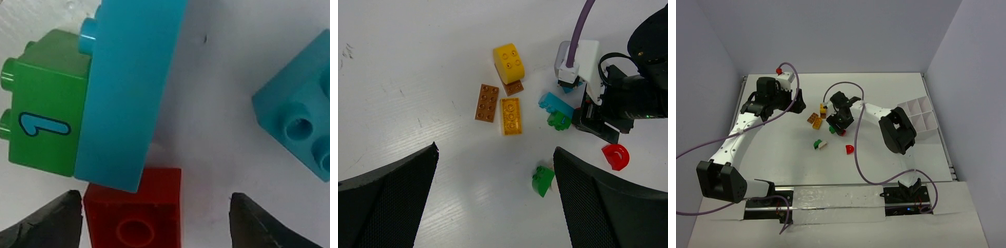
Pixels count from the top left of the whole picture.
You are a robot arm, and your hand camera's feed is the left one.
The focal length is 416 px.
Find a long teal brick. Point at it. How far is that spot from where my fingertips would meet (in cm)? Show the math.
Where the fingertips would meet: pixel (154, 201), depth ≈ 14.9 cm
Long teal brick: pixel (136, 57), depth ≈ 10.0 cm
Ahead = object depth − fingertip depth = 10.0 − 14.9 = -4.9 cm
Right of the fingertips ≈ -0.2 cm
Down from the fingertips ≈ -4.1 cm
Total distance = √(ahead² + right² + down²) = √((-4.9)² + (-0.2)² + (-4.1)²) = 6.4 cm
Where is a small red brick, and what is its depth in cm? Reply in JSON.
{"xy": [134, 233], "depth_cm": 14.3}
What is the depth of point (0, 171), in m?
0.158
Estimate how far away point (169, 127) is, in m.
0.143
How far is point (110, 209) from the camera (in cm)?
13.6
